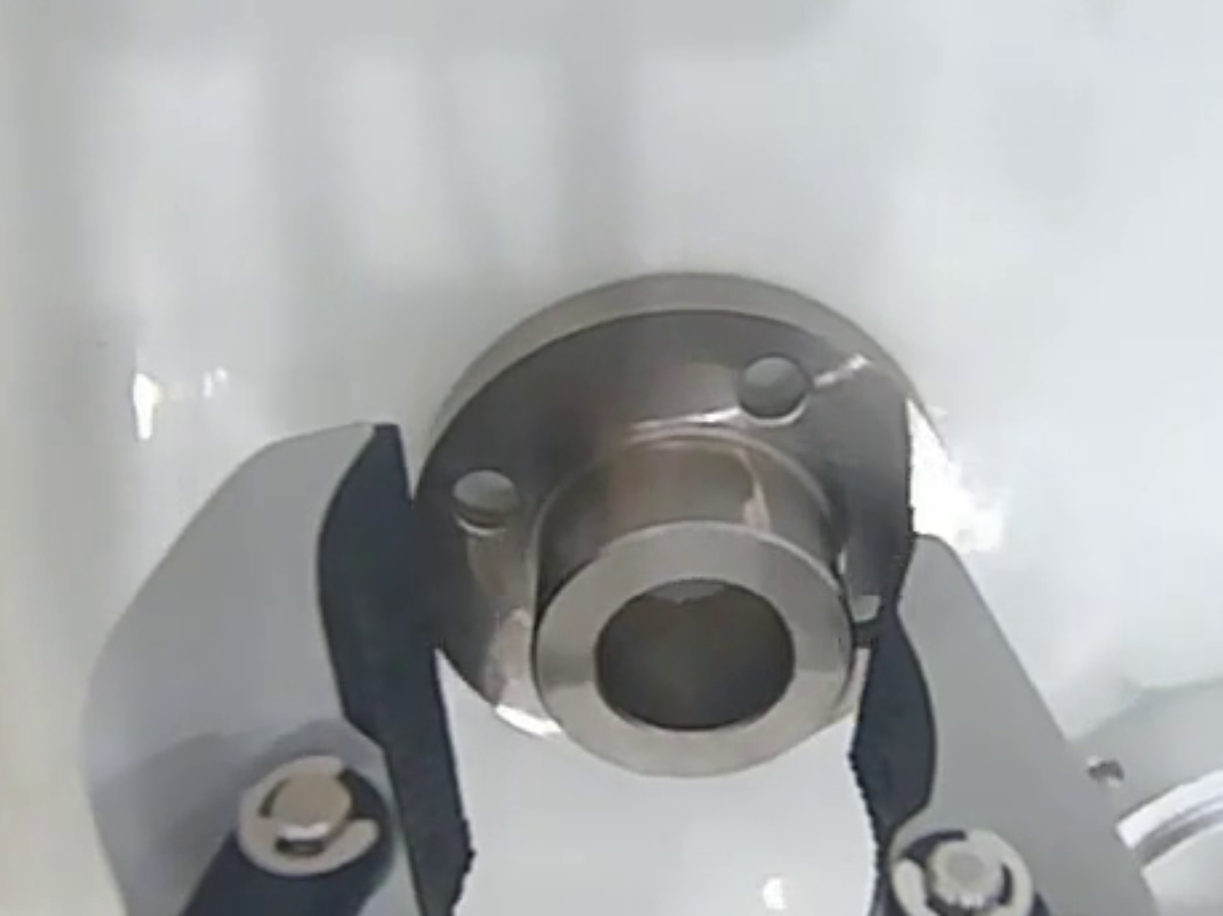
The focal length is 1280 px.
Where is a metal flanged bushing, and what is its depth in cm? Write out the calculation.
Location: (660, 490)
Opposite edges: (577, 740), (749, 285)
Size in pixels = sqrt((749 - 577)**2 + (740 - 285)**2) = 486 px
Physical size ~ 4.5 cm
Distance from the camera = focal length * physical size / size in pixels = 1280 * 4.5 / 486 = 11.9 cm
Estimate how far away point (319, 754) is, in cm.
9.1
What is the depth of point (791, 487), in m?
0.117
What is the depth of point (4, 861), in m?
0.161
